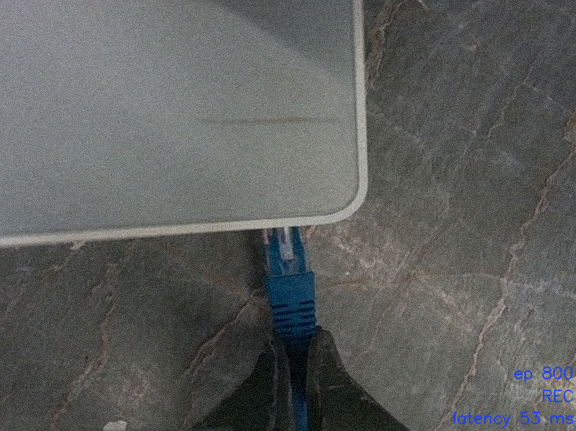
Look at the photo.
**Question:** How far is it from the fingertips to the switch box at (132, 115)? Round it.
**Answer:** ~8 centimetres

